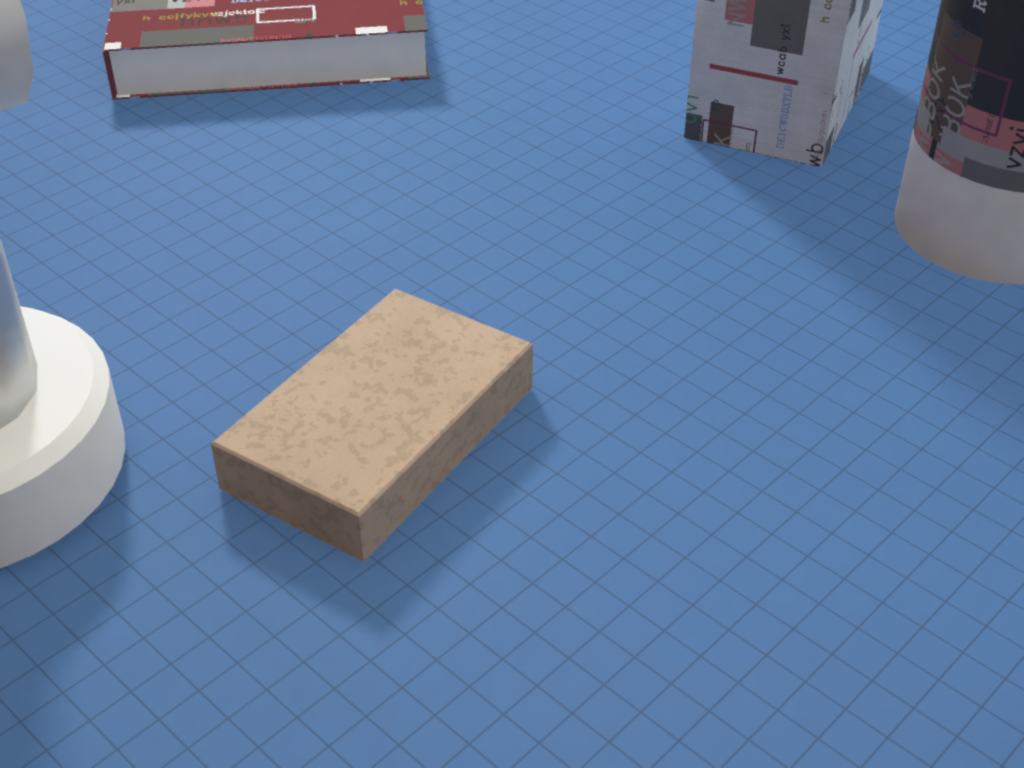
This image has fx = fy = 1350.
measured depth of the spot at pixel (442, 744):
35.6 cm
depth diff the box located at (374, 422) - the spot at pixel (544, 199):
-13.6 cm
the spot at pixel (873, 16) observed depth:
60.1 cm
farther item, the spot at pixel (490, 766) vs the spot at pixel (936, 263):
the spot at pixel (936, 263)
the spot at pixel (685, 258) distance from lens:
52.4 cm
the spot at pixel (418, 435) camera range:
41.6 cm
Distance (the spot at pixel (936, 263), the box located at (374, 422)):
23.7 cm
